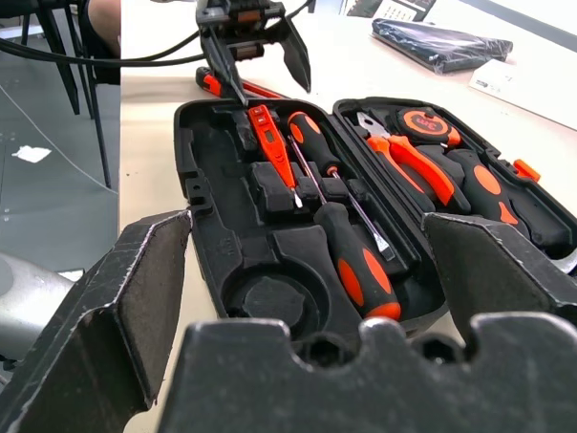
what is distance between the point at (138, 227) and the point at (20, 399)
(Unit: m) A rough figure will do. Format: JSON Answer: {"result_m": 0.04}
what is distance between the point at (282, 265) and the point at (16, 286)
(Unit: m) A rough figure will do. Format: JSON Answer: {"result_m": 0.26}
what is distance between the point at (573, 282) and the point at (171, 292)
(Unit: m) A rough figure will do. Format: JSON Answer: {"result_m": 0.08}
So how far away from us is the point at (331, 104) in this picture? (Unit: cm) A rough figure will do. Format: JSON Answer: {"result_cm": 43}
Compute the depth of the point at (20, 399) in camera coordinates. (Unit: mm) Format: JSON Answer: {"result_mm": 50}
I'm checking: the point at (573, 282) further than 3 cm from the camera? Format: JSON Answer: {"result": true}
